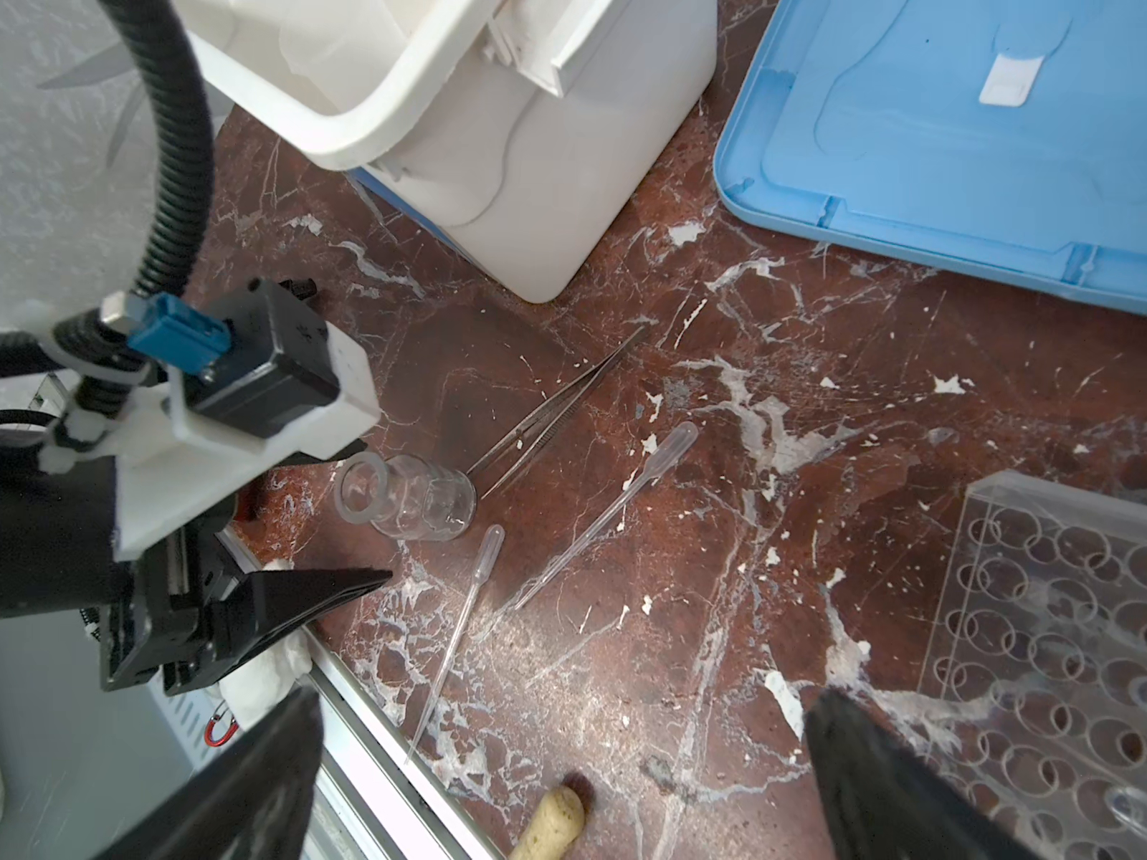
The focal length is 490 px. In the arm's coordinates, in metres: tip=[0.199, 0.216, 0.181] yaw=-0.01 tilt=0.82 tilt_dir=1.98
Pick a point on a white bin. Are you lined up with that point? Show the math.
White bin: at (512, 112)
Where the gripper would land, going straight down: (688, 626)
Gap right in the picture ≈ -0.035 m
Gap up in the picture ≈ 0.191 m
Picture right, in the arm's axes = (cos(yaw), sin(yaw)) = (cos(-0.01), sin(-0.01)) = (1.000, -0.010)
Picture up, in the arm's axes = (-sin(yaw), cos(yaw)) = (0.010, 1.000)
Move = gap right * picture right + gap up * picture up = -0.035 * (1.000, -0.010) + 0.191 * (0.010, 1.000) = (-0.033, 0.191) m
New position = tip + move = (0.199, 0.216) + (-0.033, 0.191) = (0.166, 0.407) m
Length of the move = sqrt((-0.033)^2 + 0.191^2) = 0.194 m
Lined up (within 0.02 m)? 0.194 >= 0.02, so no
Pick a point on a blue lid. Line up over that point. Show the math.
Blue lid: at (1032, 145)
Where the gripper would land, going straight down: (688, 626)
Gap right in the picture ≈ 0.177 m
Gap up in the picture ≈ 0.209 m
Picture right, in the arm's axes = (cos(yaw), sin(yaw)) = (cos(-0.01), sin(-0.01)) = (1.000, -0.010)
Picture up, in the arm's axes = (-sin(yaw), cos(yaw)) = (0.010, 1.000)
Move = gap right * picture right + gap up * picture up = 0.177 * (1.000, -0.010) + 0.209 * (0.010, 1.000) = (0.179, 0.207) m
New position = tip + move = (0.199, 0.216) + (0.179, 0.207) = (0.378, 0.423) m
Length of the move = sqrt(0.179^2 + 0.207^2) = 0.274 m
Already lined up (within 0.02 m)? 0.274 >= 0.02, so no
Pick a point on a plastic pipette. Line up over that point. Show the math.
Plastic pipette: at (492, 542)
Where the gripper would land, going straight down: (688, 626)
Gap right in the picture ≈ -0.114 m
Gap up in the picture ≈ 0.043 m
Picture right, in the arm's axes = (cos(yaw), sin(yaw)) = (cos(-0.01), sin(-0.01)) = (1.000, -0.010)
Picture up, in the arm's axes = (-sin(yaw), cos(yaw)) = (0.010, 1.000)
Move = gap right * picture right + gap up * picture up = -0.114 * (1.000, -0.010) + 0.043 * (0.010, 1.000) = (-0.114, 0.044) m
New position = tip + move = (0.199, 0.216) + (-0.114, 0.044) = (0.085, 0.260) m
Length of the move = sqrt((-0.114)^2 + 0.044^2) = 0.122 m
Already lined up (within 0.02 m)? 0.122 >= 0.02, so no
